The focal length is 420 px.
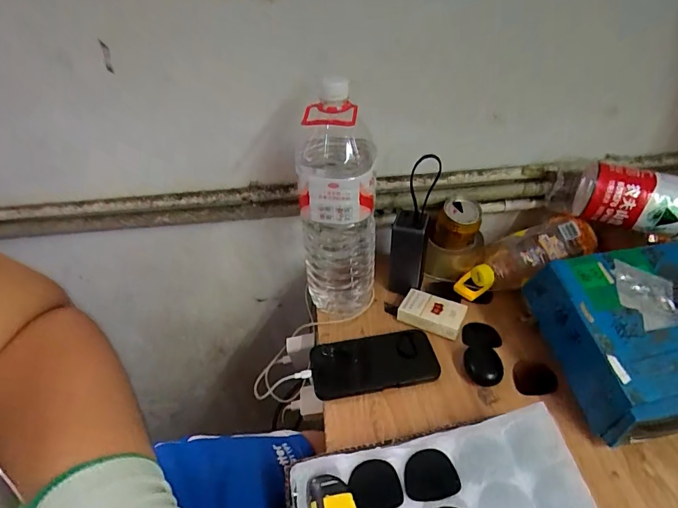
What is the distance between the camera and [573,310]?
18.89 inches

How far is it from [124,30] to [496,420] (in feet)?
2.325

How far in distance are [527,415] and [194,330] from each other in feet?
2.162

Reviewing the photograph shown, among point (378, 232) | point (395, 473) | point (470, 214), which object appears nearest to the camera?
point (395, 473)

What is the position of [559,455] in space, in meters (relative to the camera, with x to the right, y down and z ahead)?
(0.211, 0.193, 0.398)

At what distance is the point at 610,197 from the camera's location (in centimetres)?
58.8

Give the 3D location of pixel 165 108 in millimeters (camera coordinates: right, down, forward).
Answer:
(-258, -216, 617)

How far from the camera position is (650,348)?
44.6cm

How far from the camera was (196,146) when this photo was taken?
64.2 centimetres

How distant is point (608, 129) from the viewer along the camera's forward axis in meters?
0.764

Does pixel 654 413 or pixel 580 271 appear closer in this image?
pixel 654 413

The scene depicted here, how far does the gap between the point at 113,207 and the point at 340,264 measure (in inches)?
13.95

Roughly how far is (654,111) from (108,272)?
99.2 cm

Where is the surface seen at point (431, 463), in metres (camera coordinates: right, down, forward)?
(0.093, 0.211, 0.417)

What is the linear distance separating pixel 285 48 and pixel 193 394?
825 millimetres

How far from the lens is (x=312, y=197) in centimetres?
50.3

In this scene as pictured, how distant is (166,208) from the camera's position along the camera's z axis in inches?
25.18

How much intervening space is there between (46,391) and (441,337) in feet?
1.547

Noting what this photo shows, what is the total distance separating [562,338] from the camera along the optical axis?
504 mm

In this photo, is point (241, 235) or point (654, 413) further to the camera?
point (241, 235)

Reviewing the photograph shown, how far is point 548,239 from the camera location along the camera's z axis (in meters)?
0.606

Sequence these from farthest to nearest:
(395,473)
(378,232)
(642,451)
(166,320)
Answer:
(166,320) > (378,232) > (642,451) > (395,473)
